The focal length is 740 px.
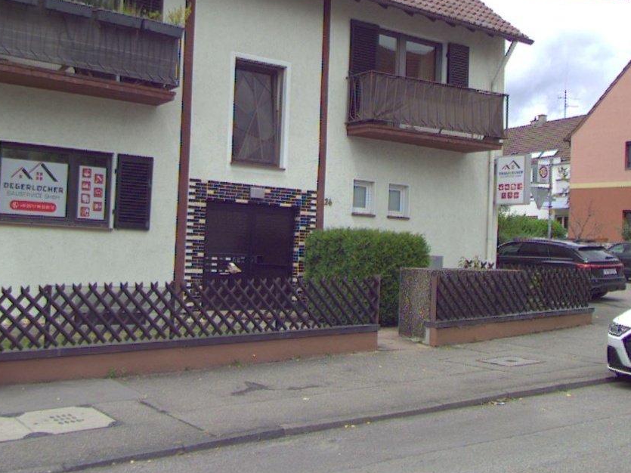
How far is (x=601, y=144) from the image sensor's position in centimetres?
4157

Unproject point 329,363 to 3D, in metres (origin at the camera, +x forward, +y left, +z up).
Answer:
(9.75, -0.16, -1.57)

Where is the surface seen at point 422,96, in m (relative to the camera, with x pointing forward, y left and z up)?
(15.79, -2.18, 2.80)

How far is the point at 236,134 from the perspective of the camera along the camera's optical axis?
14.3 meters

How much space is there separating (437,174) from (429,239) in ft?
4.66

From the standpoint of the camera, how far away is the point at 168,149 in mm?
13168

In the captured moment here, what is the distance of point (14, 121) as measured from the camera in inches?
454

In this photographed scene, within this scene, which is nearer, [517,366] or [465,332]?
[517,366]

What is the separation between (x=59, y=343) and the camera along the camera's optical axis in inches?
397

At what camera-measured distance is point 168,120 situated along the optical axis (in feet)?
43.2

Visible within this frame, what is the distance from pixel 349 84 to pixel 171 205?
15.3 ft

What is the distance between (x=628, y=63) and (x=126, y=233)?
35.1 meters

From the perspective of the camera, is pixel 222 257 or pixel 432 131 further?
pixel 432 131

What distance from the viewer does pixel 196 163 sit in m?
13.5

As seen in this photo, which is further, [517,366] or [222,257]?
[222,257]

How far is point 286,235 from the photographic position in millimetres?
15010

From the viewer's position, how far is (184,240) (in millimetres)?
13409

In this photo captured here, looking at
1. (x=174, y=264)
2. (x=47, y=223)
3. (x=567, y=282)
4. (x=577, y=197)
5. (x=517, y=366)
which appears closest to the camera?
(x=517, y=366)

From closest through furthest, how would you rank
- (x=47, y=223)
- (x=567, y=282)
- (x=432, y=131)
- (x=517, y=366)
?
(x=517, y=366) < (x=47, y=223) < (x=567, y=282) < (x=432, y=131)

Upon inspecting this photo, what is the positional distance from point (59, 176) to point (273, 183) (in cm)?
423

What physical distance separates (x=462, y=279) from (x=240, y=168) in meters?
4.49

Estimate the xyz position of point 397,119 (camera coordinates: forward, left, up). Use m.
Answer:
(16.41, -1.74, 2.45)

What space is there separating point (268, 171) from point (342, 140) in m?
1.96
